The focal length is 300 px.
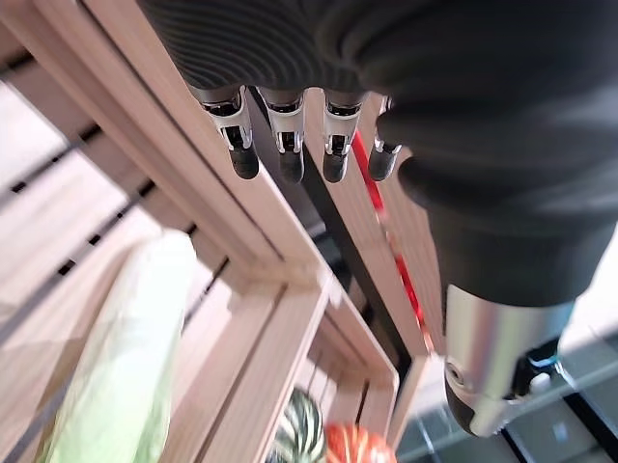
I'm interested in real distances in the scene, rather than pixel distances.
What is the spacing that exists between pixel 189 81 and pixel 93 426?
0.31 meters

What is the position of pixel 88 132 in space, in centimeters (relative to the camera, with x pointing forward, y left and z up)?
(32.6, 24.5, 12.6)

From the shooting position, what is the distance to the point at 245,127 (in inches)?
5.13

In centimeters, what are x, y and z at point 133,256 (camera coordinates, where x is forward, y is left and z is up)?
(34.6, 20.8, -0.7)

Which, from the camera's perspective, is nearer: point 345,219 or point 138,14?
point 138,14

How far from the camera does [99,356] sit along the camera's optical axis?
28.2 centimetres

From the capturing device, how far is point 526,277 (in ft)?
0.28

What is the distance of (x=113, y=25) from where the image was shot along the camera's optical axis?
0.874 ft

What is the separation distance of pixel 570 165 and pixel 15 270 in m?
0.40

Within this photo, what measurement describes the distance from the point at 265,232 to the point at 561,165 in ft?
1.28

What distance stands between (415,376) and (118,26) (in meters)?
0.86

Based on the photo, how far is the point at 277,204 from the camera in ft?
1.19

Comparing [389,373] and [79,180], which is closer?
[79,180]

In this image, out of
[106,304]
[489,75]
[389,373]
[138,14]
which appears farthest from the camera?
[389,373]

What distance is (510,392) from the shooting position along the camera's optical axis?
0.477 feet

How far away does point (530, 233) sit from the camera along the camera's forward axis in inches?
2.90

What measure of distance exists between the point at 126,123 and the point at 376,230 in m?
0.35

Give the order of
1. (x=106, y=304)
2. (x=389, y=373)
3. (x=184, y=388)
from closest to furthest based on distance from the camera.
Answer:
(x=106, y=304), (x=184, y=388), (x=389, y=373)

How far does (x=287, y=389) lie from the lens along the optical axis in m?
0.36

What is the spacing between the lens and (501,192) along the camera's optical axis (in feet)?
0.22

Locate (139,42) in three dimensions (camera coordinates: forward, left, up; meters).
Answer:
(0.271, 0.158, 0.186)

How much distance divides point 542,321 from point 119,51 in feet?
1.25

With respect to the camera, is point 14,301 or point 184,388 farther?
point 184,388
